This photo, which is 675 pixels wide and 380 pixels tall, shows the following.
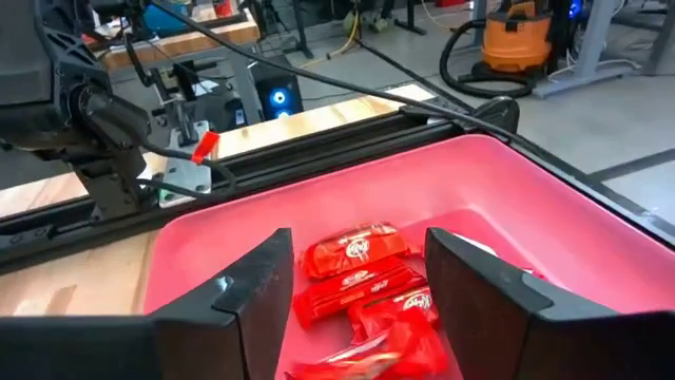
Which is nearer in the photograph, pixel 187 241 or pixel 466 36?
pixel 187 241

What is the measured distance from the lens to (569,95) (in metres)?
2.287

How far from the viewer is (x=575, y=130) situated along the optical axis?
1.928 m

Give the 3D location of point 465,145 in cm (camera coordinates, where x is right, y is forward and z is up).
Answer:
(10.3, 27.3, 3.4)

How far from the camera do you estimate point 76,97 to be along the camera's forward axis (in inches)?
10.07

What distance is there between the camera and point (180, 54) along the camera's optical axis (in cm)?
120.0

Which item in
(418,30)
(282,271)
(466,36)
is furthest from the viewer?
(418,30)

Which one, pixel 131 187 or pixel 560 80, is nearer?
pixel 131 187

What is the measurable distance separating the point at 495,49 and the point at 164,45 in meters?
2.250

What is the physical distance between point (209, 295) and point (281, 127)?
43.1cm

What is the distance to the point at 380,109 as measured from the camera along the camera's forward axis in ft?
1.557

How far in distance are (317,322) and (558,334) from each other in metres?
0.190

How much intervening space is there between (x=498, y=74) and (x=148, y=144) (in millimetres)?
2719

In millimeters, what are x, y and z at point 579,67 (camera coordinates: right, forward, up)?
(1648, 2299, 815)

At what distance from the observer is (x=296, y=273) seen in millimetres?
263

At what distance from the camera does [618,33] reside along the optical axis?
2778mm

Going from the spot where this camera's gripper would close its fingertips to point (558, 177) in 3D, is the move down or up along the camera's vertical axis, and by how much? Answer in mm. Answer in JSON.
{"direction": "up", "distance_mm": 25}

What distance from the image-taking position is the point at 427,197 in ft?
0.958

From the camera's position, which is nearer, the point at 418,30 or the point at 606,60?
the point at 606,60

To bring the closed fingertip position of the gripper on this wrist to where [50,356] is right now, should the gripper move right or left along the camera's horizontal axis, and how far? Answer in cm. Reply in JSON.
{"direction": "left", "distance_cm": 4.0}

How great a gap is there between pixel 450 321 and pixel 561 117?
2421mm

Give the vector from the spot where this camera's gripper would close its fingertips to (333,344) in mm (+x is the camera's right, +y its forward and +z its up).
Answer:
(-12, 105, -79)

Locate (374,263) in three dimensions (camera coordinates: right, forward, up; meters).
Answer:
(0.028, 0.244, -0.053)

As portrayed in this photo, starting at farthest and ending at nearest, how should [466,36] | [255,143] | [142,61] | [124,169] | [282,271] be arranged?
[466,36], [142,61], [255,143], [124,169], [282,271]

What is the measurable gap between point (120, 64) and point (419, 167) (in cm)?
122.6

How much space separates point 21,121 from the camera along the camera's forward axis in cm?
24.2

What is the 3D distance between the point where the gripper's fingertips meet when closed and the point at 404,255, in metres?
0.155
